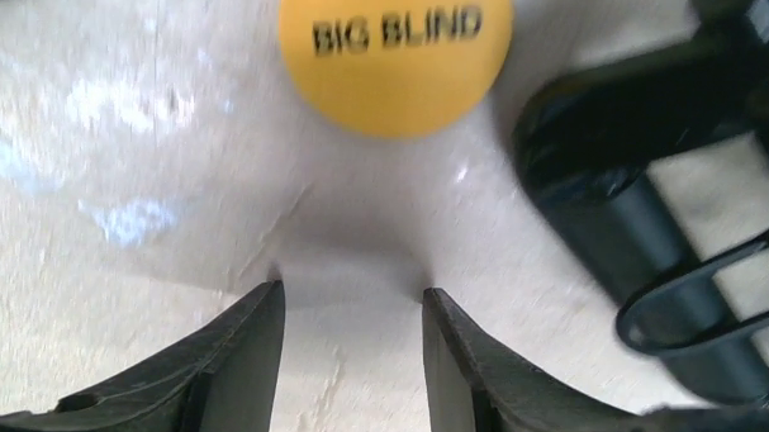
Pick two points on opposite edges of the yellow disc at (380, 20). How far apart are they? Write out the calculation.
Actual span ≈ 4.8 cm
Endpoints: (280, 20), (512, 20)
Apparent span = 512 − 280 = 232 px
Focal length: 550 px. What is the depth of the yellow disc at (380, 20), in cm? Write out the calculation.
Distance = focal length × actual span / apparent span = 550 × 4.8 / 232 = 11.4 cm
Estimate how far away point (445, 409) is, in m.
0.113
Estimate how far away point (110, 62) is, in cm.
11.5
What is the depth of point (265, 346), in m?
0.128
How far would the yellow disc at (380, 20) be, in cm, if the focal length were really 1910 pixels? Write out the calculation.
Distance = focal length × actual span / apparent span = 1910 × 4.8 / 232 = 39.5 cm
